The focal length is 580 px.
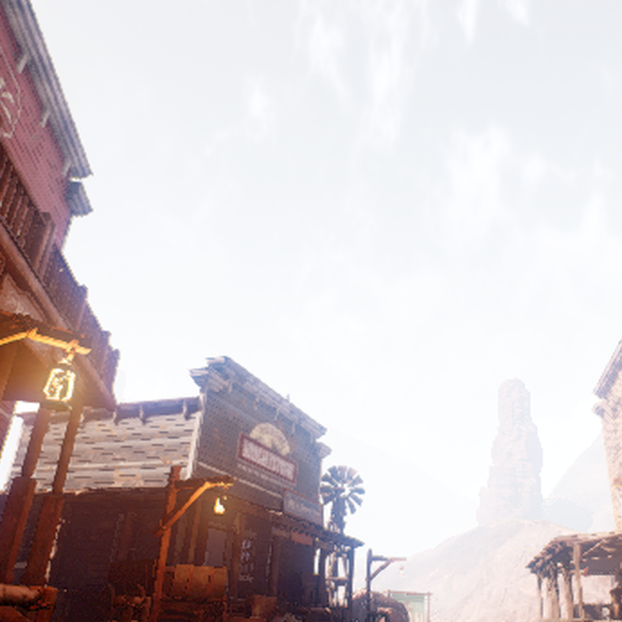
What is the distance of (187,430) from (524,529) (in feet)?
217

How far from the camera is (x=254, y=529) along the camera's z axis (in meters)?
21.3

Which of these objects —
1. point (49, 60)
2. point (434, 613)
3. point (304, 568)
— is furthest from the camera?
point (434, 613)

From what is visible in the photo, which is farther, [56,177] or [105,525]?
[105,525]

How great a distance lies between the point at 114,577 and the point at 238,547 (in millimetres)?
4674

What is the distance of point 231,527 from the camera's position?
19.8 metres

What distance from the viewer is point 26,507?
9847 mm

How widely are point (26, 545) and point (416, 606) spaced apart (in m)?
27.1

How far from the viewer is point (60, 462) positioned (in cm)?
1180

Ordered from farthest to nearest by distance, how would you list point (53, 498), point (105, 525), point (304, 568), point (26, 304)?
point (304, 568) > point (105, 525) > point (53, 498) > point (26, 304)

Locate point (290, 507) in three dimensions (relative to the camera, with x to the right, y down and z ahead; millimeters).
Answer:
(-660, 7011, 19963)

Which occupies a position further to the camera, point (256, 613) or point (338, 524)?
point (338, 524)

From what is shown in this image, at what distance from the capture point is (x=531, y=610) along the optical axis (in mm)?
56230

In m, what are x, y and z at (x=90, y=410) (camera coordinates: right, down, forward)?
(-7.94, 3.74, 21.53)

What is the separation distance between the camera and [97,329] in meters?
11.8

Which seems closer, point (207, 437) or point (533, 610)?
point (207, 437)

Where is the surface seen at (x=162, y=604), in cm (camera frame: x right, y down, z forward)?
(-302, 610, 1172)

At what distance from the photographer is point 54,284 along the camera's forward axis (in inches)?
373

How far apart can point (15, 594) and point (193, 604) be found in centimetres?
830

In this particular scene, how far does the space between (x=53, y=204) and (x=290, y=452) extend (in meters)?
13.6

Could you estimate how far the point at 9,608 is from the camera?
23.2ft

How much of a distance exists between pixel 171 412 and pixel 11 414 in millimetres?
5441

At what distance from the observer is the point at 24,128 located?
49.2 ft
